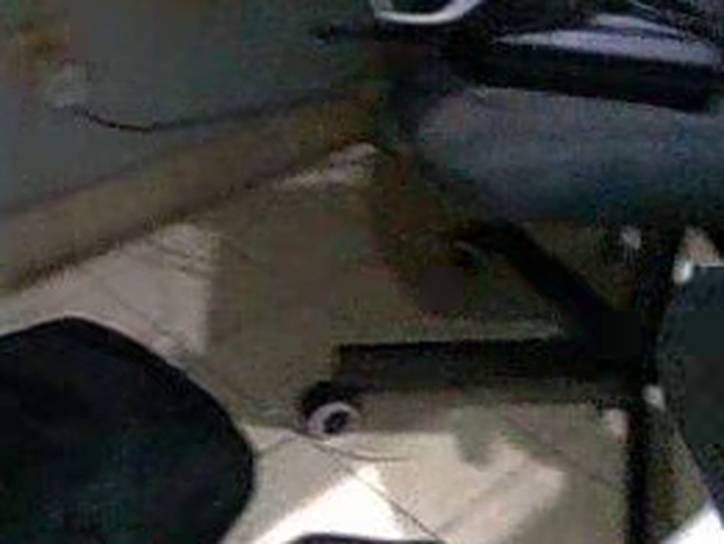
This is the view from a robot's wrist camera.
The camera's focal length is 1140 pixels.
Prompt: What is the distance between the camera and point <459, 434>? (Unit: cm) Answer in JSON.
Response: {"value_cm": 117.7}

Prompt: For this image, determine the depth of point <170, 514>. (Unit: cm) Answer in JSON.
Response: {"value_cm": 100.3}

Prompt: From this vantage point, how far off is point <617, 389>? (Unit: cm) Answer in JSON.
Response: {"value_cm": 117.1}

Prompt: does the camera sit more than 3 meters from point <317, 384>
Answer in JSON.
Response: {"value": false}

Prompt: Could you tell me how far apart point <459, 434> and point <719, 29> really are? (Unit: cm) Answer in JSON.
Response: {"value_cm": 46.4}

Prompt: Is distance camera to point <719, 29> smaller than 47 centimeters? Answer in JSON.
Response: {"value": false}

